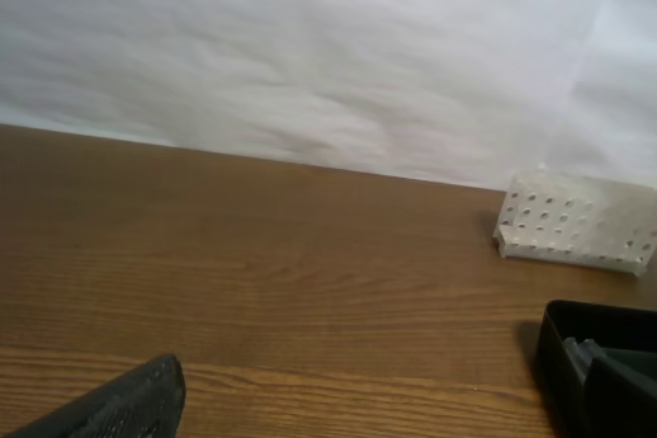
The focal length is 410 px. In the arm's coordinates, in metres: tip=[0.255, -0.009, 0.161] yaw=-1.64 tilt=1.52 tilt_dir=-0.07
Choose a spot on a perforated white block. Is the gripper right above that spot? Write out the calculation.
Perforated white block: pixel (582, 221)
Spot straight below the gripper: below the picture
Error right in the picture ≈ 0.239 m
Error up in the picture ≈ 0.356 m
Picture right, in the arm's axes = (cos(yaw), sin(yaw)) = (cos(-1.64), sin(-1.64)) = (-0.069, -0.998)
Picture up, in the arm's axes = (-sin(yaw), cos(yaw)) = (0.998, -0.069)
Move = error right × picture right + error up × picture up = 0.239 × (-0.069, -0.998) + 0.356 × (0.998, -0.069) = (0.339, -0.263) m
Goal = tip + move = (0.255, -0.009) + (0.339, -0.263) = (0.594, -0.272) m
Length of the move = √(0.339² + (-0.263)²) = 0.429 m
Lined up (within 0.02 m)? 0.429 ≥ 0.02, so no
